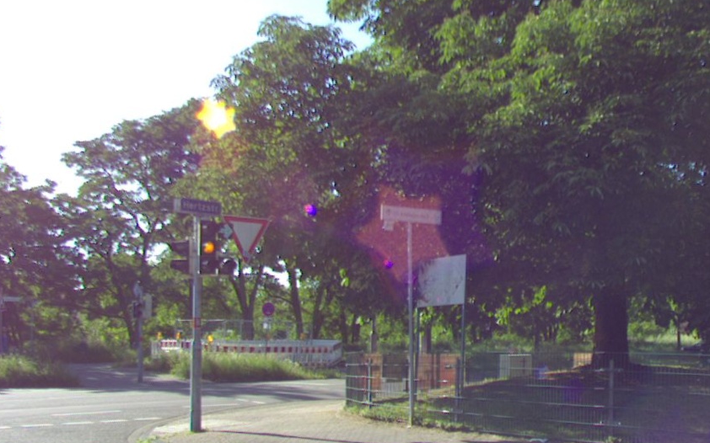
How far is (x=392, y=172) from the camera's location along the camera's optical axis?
14.0 meters

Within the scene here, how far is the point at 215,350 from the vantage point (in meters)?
32.2

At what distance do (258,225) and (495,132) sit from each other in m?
4.34

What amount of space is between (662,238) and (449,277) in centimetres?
353

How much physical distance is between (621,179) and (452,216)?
2930 millimetres

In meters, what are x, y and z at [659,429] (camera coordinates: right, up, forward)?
(3.34, -2.20, 8.73)

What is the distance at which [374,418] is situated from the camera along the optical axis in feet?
36.0

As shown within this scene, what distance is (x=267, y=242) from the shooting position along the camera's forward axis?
15.9 meters

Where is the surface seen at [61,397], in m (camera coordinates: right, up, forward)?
(-6.21, -3.73, 18.76)

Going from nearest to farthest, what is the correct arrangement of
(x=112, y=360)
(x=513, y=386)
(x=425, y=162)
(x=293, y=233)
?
1. (x=513, y=386)
2. (x=425, y=162)
3. (x=293, y=233)
4. (x=112, y=360)

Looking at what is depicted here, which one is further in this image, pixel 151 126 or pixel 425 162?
pixel 151 126

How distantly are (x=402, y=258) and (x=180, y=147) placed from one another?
37.7 m

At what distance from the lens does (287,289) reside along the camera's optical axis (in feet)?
199

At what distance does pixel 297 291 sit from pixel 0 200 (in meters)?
20.4

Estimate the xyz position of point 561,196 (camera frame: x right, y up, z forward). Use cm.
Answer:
(343, 41, 1372)

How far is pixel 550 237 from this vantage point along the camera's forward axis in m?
13.5

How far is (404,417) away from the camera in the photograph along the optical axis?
436 inches

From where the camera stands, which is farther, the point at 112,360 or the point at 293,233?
the point at 112,360

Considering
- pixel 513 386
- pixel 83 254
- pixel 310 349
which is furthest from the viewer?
pixel 83 254

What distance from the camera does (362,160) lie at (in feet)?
49.3

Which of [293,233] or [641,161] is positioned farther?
[293,233]

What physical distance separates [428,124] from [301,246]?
18.2ft

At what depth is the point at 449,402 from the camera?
1173 cm
